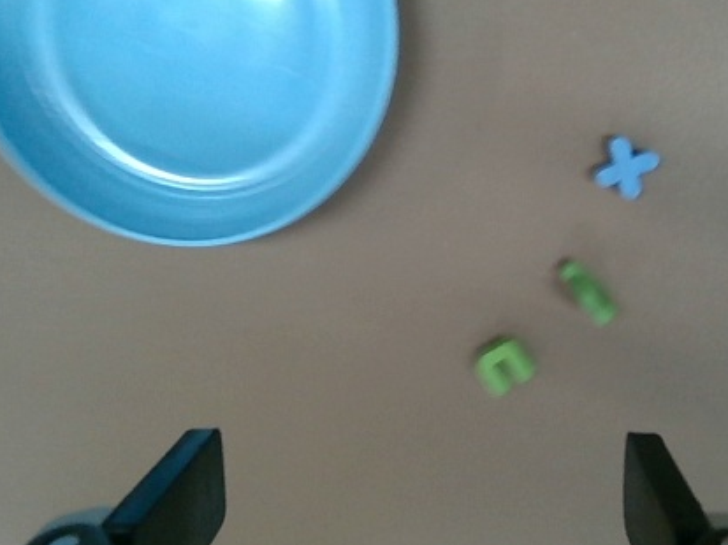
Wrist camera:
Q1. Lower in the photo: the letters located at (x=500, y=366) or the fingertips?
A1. the fingertips

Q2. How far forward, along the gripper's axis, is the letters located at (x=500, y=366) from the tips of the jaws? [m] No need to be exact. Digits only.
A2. 0.19

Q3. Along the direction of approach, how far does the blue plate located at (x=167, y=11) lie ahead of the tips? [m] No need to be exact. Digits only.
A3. 0.16

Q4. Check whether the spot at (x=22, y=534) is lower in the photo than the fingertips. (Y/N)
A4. Y

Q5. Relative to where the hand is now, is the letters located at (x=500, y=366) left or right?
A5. right

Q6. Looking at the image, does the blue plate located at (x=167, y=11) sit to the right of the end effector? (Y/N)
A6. N

